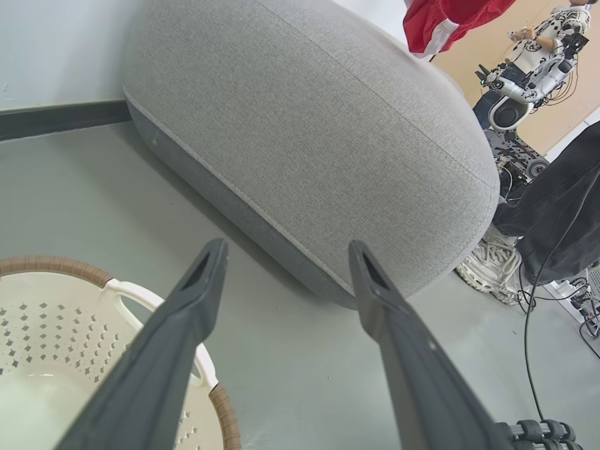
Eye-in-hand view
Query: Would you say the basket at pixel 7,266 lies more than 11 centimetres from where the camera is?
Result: yes
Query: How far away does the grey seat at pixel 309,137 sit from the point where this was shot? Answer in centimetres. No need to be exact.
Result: Roughly 36 centimetres.
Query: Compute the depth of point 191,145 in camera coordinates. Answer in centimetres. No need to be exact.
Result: Approximately 43 centimetres.
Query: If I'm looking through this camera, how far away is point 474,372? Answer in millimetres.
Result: 637 millimetres.
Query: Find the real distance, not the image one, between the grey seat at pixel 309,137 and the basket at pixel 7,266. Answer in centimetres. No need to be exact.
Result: ~30 centimetres
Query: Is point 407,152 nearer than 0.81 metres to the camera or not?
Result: yes
